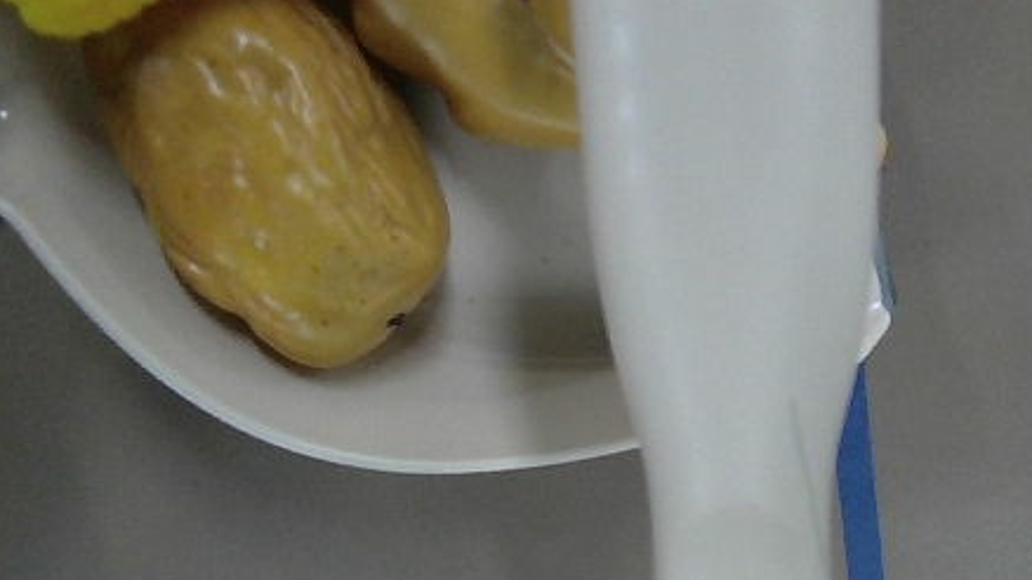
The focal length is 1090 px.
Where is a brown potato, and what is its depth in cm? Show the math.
Location: (276, 163)
Edges: (160, 238), (393, 94)
Span in pixels = sqrt((393 - 160)^2 + (238 - 94)^2) = 274 px
True span: about 5.8 cm
Depth = focal length * true span / span in pixels = 1090 * 5.8 / 274 = 23.1 cm
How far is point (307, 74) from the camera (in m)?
0.220
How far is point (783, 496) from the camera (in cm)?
13.6
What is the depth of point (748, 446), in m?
0.135
